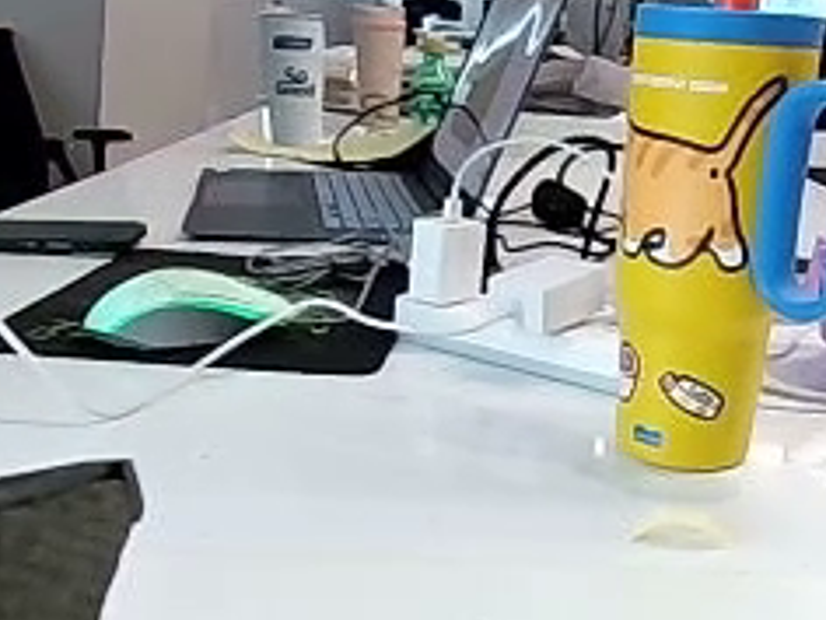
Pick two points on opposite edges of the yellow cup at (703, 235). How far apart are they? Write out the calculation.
Actual span ~ 20.2 cm
Edges: (675, 466), (732, 11)
Apparent span = sqrt((732 - 675)**2 + (466 - 11)**2) = 459 px
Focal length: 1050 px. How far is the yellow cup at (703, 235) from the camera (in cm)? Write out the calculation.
Depth = focal length * actual span / apparent span = 1050 * 20.2 / 459 = 46.2 cm
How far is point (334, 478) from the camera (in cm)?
47.0
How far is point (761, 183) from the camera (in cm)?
45.2
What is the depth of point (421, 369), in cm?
61.7
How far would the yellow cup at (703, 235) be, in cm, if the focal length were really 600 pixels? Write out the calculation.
Depth = focal length * actual span / apparent span = 600 * 20.2 / 459 = 26.4 cm
